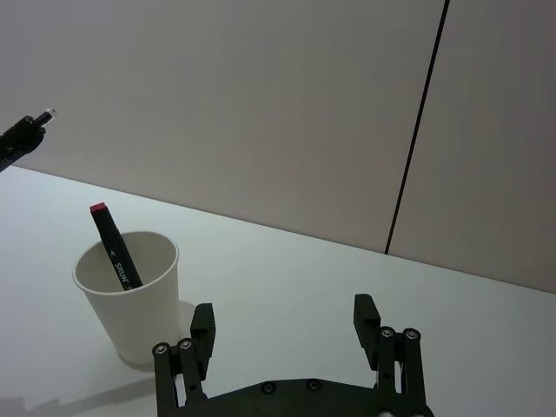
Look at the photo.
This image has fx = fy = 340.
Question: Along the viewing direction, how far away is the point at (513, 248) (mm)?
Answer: The distance from the camera to the point at (513, 248) is 420 mm.

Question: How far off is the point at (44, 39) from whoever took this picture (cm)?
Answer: Along the camera's viewing axis, the point at (44, 39) is 51.5 cm out.

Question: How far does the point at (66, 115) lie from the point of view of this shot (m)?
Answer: The point at (66, 115) lies at roughly 0.578 m from the camera.

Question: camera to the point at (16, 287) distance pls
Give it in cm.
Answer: The point at (16, 287) appears at a camera distance of 42.8 cm.

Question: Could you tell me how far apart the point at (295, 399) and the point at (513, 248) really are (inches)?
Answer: The vector from the point at (295, 399) to the point at (513, 248) has a length of 16.8 in.

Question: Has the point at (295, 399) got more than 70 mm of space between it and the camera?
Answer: yes

